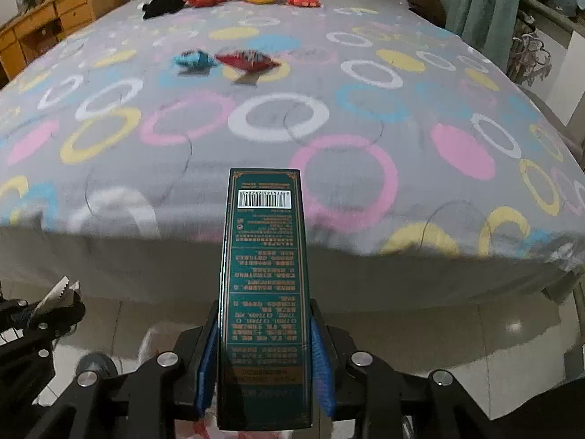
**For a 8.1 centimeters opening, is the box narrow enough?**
Yes.

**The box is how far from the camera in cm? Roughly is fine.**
Around 9 centimeters.

